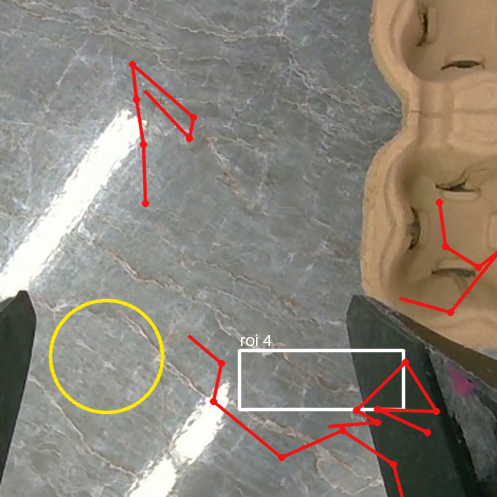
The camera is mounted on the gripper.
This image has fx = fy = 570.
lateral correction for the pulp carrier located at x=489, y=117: right
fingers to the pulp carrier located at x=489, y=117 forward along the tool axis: 0.124 m
